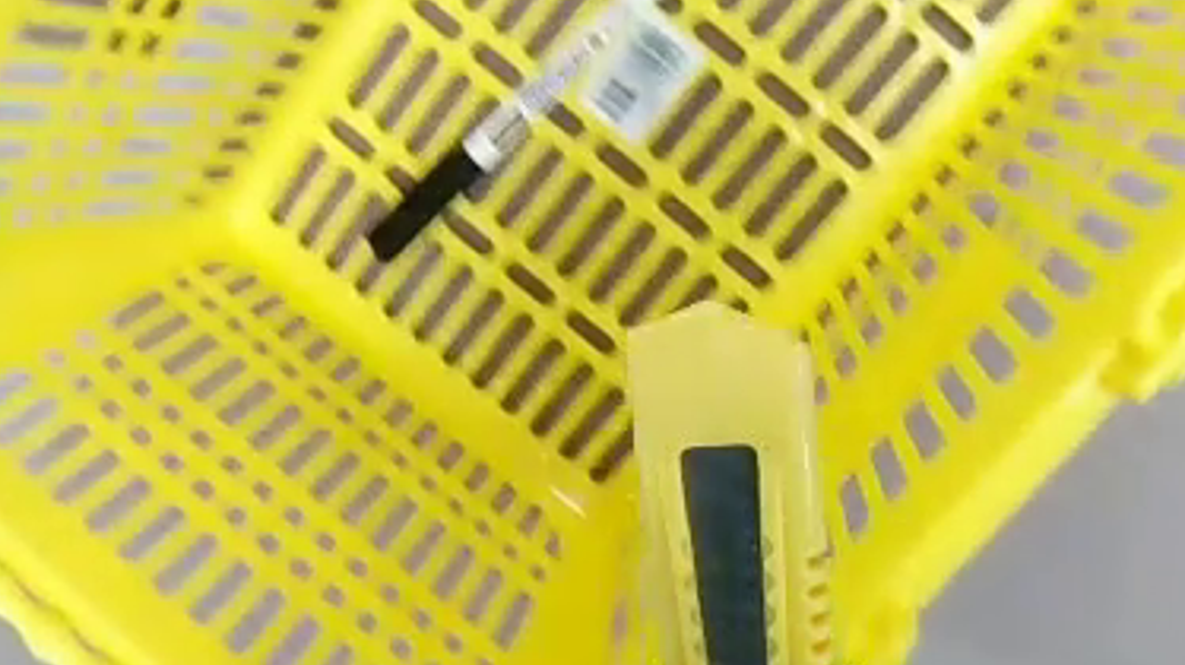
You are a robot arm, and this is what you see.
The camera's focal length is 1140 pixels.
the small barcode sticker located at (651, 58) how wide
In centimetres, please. 4.2 centimetres
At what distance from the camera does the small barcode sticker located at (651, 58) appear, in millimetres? 385 millimetres
